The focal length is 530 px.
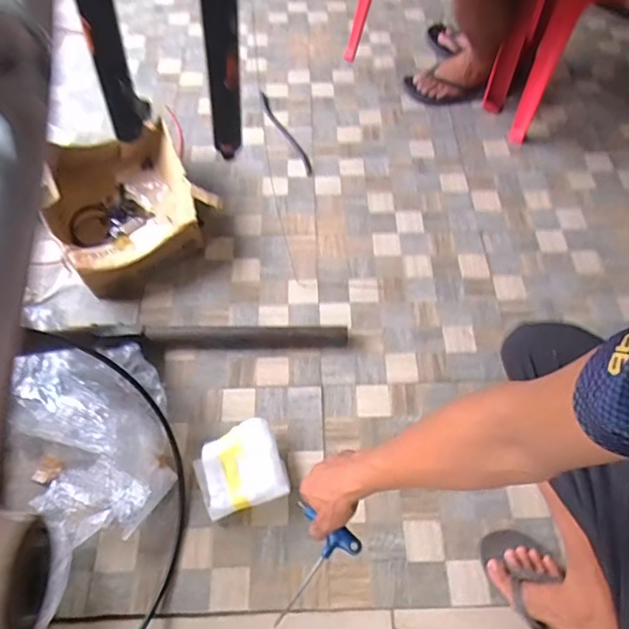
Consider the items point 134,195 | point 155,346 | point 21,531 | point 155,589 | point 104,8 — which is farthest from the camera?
point 134,195

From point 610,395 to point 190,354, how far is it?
0.914 meters

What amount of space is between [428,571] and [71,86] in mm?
1321

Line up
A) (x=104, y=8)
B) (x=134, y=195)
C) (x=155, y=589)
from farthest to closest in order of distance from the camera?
(x=134, y=195) → (x=155, y=589) → (x=104, y=8)

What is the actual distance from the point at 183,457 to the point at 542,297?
84.5cm

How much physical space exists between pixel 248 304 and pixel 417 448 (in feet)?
2.402

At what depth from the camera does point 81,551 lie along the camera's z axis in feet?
2.964

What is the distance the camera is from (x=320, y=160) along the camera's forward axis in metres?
1.431

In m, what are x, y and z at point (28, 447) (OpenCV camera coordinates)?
(-0.540, 0.251, 1.000)

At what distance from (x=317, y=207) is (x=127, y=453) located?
74.1cm

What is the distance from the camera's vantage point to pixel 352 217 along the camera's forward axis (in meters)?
1.321

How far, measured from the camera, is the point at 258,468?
3.071 feet

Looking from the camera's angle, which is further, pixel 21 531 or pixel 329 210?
pixel 329 210

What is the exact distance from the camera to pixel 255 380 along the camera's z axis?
1.085 meters

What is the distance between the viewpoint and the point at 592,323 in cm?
116.5

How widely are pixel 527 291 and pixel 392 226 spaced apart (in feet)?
1.150

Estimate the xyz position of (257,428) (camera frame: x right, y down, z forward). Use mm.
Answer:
(-106, 211, 987)

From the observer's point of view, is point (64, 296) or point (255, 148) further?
point (255, 148)

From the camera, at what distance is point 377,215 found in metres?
1.321

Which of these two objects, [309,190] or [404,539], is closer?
[404,539]

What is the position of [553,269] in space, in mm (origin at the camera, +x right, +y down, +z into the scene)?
(557, -104, 1235)

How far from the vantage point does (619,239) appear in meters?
1.295

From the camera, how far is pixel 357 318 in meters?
1.165
